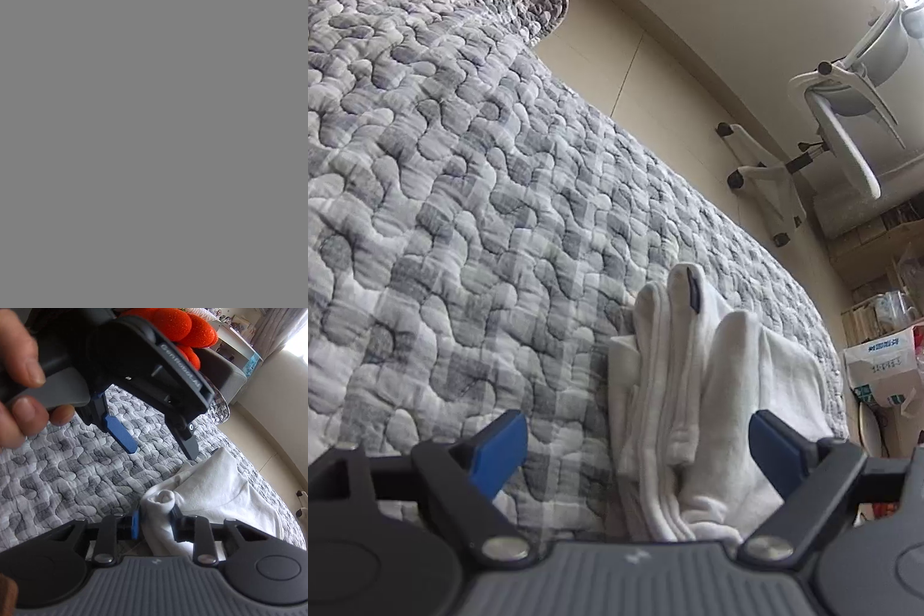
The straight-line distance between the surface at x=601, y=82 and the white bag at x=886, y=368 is 151.8 cm.
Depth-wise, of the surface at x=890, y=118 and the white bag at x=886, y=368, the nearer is the surface at x=890, y=118.
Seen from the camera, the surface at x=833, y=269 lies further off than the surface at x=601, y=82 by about 92.5 cm.
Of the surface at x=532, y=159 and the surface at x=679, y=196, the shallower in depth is the surface at x=532, y=159.
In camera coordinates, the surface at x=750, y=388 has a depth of 19.4 cm.
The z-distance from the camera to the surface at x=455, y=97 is 21.6 cm.
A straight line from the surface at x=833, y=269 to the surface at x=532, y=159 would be 229.7 cm long.
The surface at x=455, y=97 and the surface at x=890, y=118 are 154.7 cm apart.
